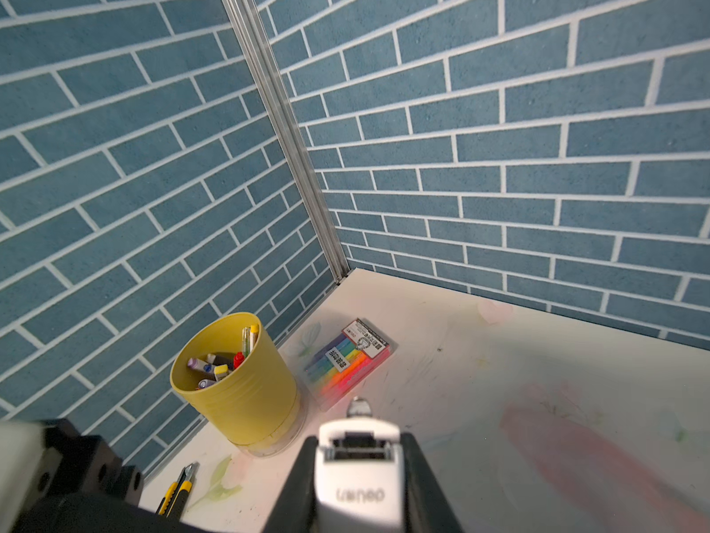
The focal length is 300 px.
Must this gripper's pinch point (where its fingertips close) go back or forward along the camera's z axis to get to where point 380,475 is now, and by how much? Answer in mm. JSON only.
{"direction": "back", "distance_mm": 26}

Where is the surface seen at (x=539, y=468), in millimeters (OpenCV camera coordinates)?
(194, 199, 311)

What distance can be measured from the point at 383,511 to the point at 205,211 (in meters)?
0.52

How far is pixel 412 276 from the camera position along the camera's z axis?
63.1 cm

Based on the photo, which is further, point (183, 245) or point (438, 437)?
point (183, 245)

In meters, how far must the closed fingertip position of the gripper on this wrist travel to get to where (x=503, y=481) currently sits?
0.31

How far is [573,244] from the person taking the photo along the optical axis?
40.0 cm

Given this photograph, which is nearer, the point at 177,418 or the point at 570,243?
the point at 570,243

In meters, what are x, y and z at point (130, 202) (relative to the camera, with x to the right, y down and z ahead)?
(-0.315, -0.083, 0.418)

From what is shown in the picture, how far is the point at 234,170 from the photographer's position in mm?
524

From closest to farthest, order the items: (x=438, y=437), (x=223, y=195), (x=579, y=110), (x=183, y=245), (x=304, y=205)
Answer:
1. (x=579, y=110)
2. (x=438, y=437)
3. (x=183, y=245)
4. (x=223, y=195)
5. (x=304, y=205)

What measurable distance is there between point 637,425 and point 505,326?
0.585 ft

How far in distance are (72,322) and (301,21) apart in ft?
1.66

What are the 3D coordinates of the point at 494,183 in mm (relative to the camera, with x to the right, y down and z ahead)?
(191, -105, 416)

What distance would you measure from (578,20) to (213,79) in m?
0.47

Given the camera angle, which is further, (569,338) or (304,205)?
(304,205)

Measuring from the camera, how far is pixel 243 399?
342 millimetres

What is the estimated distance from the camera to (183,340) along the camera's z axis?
50.0 cm

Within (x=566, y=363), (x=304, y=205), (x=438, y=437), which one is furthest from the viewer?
(x=304, y=205)

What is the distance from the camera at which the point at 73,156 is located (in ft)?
1.21

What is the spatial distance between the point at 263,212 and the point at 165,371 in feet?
1.01

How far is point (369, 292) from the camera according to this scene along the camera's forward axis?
24.87 inches

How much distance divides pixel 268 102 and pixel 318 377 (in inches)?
17.96

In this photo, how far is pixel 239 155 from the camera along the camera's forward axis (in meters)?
0.53

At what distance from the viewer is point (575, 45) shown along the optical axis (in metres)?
0.29

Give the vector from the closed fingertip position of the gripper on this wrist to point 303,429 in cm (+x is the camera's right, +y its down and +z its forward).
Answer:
(-7.4, 16.5, 32.9)

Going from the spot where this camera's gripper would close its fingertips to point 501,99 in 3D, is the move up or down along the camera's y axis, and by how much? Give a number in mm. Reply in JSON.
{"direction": "up", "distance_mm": 232}
